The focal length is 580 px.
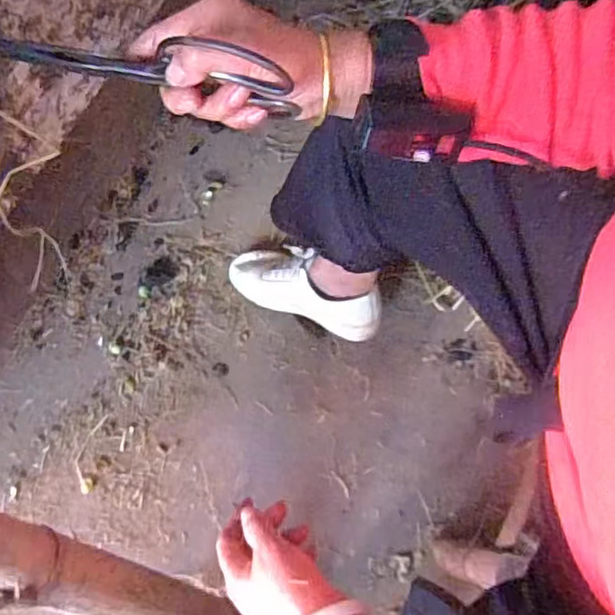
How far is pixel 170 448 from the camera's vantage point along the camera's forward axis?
806mm

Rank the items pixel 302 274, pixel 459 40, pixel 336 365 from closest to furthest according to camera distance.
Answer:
pixel 459 40
pixel 302 274
pixel 336 365

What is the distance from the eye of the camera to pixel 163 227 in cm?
88.5

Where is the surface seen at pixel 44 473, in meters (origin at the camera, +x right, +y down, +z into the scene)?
(-0.362, 0.227, 0.784)

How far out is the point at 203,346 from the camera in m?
0.843

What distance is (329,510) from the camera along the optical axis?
0.813m

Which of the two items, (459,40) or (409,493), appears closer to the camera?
(459,40)

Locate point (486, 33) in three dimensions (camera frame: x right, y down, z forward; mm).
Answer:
(113, -175, 376)

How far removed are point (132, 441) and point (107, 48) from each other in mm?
510

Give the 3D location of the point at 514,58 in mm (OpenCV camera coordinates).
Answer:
(131, -159, 378)

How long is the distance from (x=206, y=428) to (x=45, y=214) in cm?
39.2

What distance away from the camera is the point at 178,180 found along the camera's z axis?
3.025ft

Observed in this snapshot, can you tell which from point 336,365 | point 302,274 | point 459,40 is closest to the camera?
point 459,40

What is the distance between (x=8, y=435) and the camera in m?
0.792

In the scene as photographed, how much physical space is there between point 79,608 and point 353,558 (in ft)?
1.342

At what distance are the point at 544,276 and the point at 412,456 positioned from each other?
449mm

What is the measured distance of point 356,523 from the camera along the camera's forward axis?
0.811 metres

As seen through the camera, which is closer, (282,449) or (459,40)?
(459,40)

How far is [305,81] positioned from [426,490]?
64.3 cm

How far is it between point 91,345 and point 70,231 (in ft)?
0.579

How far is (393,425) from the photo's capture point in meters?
0.851

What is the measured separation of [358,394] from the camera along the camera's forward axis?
85.5 centimetres

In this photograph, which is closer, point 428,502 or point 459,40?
point 459,40
